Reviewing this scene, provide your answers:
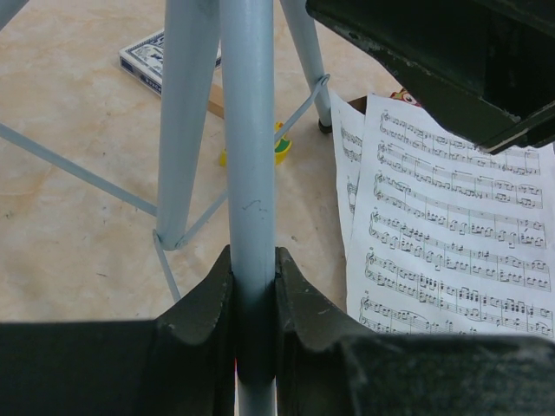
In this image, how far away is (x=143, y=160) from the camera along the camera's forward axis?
12.82 inches

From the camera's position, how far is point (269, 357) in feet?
0.356

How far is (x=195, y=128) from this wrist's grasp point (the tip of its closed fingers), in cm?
6.0

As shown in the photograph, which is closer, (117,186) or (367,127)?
(117,186)

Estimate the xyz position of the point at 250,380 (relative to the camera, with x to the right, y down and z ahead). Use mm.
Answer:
(-8, 51, 109)

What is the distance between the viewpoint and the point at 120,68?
1.229 ft

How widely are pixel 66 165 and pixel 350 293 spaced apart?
25.4 cm

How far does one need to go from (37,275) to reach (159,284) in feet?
0.274

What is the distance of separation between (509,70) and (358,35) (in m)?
0.056

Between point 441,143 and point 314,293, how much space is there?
0.379m

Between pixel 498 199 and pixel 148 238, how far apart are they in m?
0.343

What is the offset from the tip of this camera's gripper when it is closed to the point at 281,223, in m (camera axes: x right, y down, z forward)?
(0.011, -0.006, 0.185)

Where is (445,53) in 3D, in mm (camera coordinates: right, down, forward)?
(53, -49, 121)

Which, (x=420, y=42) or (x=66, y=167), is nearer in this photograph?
(x=420, y=42)

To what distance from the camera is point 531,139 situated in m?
0.135

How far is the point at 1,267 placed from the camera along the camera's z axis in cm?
24.7

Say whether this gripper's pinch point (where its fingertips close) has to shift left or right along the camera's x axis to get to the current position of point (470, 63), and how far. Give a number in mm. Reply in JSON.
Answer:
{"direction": "right", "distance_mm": 70}

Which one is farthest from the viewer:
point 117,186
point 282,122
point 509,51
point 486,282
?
point 282,122

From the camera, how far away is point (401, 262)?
33.9 centimetres

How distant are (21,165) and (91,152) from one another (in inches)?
2.13

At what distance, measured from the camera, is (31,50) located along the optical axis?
0.353 metres

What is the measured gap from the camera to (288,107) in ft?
1.359

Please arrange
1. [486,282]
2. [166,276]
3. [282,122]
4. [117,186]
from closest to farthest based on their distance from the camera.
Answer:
1. [166,276]
2. [117,186]
3. [486,282]
4. [282,122]

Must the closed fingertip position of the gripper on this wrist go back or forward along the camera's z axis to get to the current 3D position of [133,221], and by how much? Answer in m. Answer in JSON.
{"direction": "forward", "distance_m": 0.145}

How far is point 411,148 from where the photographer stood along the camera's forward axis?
40.8 centimetres

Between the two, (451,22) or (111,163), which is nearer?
(451,22)

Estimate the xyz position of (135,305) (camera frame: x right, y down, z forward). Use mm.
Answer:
(-101, 70, 261)
